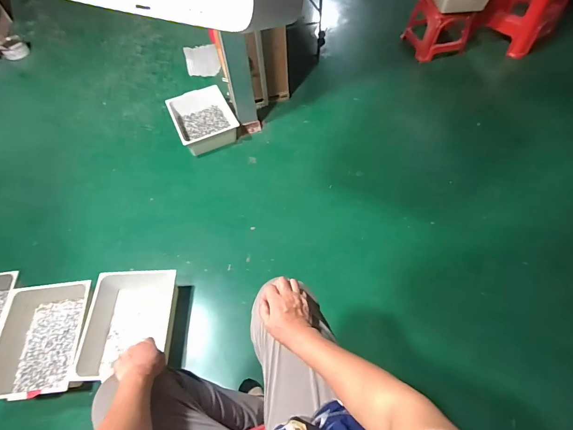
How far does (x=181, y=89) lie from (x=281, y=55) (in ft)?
2.551

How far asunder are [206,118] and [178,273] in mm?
908

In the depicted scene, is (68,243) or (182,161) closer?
(68,243)

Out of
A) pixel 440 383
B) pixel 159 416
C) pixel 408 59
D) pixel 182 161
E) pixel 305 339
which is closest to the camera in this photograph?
pixel 305 339

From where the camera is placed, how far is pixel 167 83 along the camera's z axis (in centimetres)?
208.9

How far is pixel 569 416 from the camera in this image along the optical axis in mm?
930

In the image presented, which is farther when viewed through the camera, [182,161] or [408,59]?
[408,59]

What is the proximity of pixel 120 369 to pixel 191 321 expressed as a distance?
650mm

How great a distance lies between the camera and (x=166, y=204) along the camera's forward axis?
4.878 feet

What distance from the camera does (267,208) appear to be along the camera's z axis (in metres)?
1.405

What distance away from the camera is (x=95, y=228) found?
1.419 meters

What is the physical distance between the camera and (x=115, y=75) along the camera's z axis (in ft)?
6.997

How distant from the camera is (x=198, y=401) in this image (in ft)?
2.118

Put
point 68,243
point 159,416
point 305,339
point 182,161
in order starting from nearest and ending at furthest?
point 305,339 → point 159,416 → point 68,243 → point 182,161

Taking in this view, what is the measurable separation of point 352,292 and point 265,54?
4.084ft

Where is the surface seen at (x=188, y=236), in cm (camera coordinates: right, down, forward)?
(-42.7, 9.5, 140.3)

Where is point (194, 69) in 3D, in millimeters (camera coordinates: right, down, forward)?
(-609, -965, 2131)

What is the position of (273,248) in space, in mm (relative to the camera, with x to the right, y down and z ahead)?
(-56, 142, 1367)

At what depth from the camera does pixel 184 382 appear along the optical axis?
640 mm

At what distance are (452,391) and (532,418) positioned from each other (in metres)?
0.220

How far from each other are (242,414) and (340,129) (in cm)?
145.5

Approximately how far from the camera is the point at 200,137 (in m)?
1.672

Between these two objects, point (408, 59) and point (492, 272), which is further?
point (408, 59)
